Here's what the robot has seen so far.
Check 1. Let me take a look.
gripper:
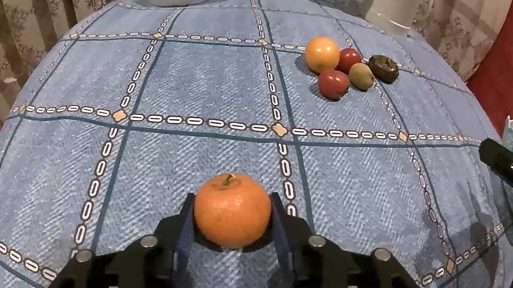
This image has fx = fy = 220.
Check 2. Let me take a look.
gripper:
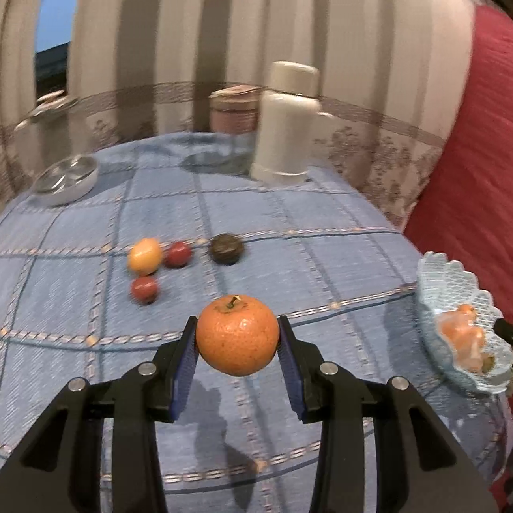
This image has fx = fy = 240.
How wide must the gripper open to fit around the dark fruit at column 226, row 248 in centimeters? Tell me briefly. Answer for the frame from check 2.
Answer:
Best guess: 4.2 cm.
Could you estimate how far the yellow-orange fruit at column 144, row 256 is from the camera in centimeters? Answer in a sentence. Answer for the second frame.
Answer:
Its depth is about 24.5 cm.
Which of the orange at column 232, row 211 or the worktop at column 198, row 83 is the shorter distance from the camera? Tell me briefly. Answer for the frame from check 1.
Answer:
Looks like the orange.
